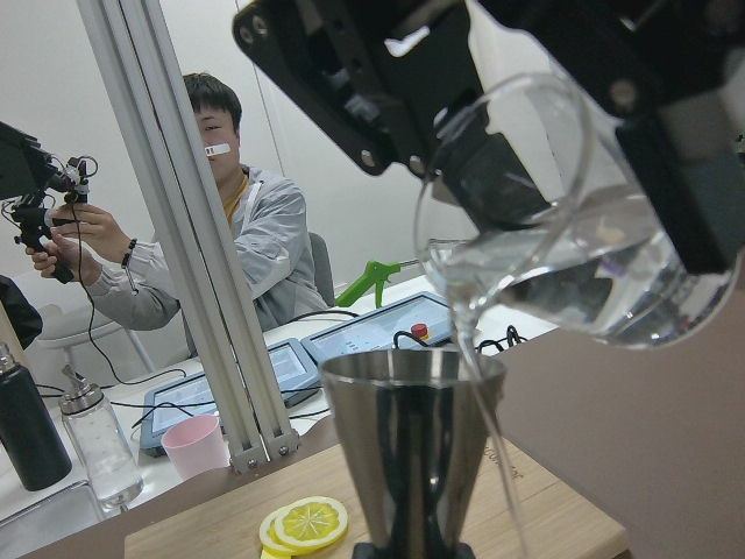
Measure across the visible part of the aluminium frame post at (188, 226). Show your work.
Real span ≈ 5.9 cm
Edge pixels: (159, 236), (224, 214)
Span in pixels = √((224 - 159)² + (236 - 214)²) = 69 px
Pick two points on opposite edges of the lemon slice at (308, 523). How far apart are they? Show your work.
Real span ≈ 5.7 cm
Edge pixels: (276, 537), (345, 509)
Span in pixels = √((345 - 276)² + (537 - 509)²) = 74 px
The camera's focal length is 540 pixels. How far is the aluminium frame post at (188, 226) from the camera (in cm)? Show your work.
Depth = focal length · real span / span in pixels = 540 · 5.9 / 69 = 46.2 cm
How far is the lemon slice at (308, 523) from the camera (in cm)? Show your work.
Depth = focal length · real span / span in pixels = 540 · 5.7 / 74 = 41.6 cm
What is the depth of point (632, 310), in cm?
13.6
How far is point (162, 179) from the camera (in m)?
0.468
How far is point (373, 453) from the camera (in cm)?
12.6
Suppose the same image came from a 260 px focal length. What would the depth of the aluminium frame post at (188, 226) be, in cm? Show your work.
Depth = focal length · real span / span in pixels = 260 · 5.9 / 69 = 22.2 cm
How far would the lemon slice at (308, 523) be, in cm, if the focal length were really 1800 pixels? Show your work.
Depth = focal length · real span / span in pixels = 1800 · 5.7 / 74 = 138.6 cm
